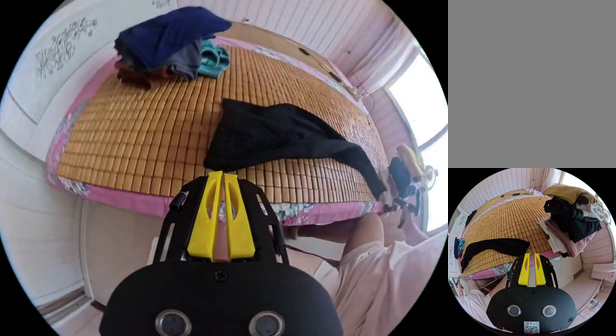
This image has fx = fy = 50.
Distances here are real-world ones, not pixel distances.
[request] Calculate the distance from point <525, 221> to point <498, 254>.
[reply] 34.2 centimeters
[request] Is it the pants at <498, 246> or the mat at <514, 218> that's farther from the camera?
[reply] the mat
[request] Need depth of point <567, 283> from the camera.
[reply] 86.9 centimeters
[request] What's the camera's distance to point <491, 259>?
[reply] 29.9 centimeters
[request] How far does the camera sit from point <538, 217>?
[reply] 36.7 centimeters
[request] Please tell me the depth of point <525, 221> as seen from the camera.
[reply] 35.6 centimeters
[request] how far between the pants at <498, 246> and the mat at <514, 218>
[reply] 28.0 centimeters
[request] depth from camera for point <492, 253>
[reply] 30.6 centimeters
